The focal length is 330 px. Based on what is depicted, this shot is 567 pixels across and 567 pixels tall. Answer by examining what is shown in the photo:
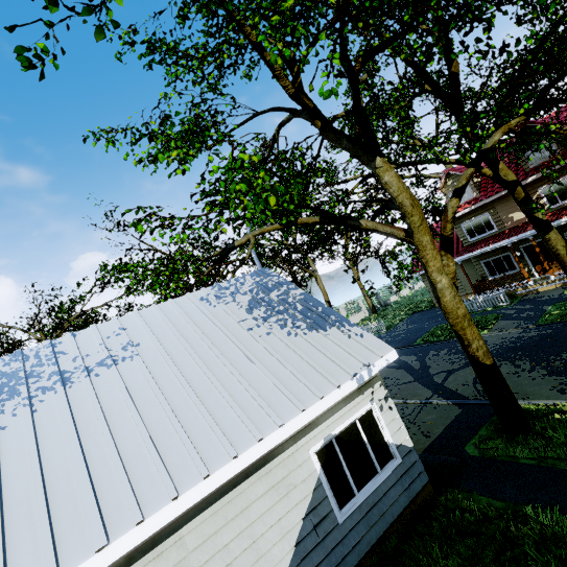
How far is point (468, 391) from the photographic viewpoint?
12.5 meters

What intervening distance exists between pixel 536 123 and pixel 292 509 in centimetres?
2367

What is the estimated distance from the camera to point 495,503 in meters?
7.04

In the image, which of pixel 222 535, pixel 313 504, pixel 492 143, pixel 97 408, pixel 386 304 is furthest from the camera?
pixel 386 304

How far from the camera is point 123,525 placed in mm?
4534

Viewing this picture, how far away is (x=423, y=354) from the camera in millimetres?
18769

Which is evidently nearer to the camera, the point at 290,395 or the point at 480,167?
the point at 290,395

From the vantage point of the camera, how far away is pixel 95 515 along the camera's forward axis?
456cm

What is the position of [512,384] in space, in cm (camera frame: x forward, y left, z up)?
(1159, -748, -331)

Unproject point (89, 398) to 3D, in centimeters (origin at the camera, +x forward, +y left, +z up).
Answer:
(619, 364, -214)

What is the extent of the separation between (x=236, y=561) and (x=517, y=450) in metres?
6.60

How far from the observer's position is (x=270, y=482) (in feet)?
19.9

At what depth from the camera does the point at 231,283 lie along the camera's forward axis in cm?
997

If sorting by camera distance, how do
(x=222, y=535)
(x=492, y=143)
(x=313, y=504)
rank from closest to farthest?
(x=222, y=535) < (x=313, y=504) < (x=492, y=143)

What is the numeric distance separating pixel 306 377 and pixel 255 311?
2.50 meters

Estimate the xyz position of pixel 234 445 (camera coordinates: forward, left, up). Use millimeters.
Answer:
(5608, 826, -2646)

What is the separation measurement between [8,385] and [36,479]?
2.38 meters

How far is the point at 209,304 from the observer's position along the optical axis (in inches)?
354

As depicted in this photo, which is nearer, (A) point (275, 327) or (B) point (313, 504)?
(B) point (313, 504)

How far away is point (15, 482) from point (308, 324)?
6086 mm

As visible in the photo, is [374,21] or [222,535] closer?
[222,535]

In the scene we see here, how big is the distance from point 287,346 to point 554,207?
21267 millimetres

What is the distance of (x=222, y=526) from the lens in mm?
5512
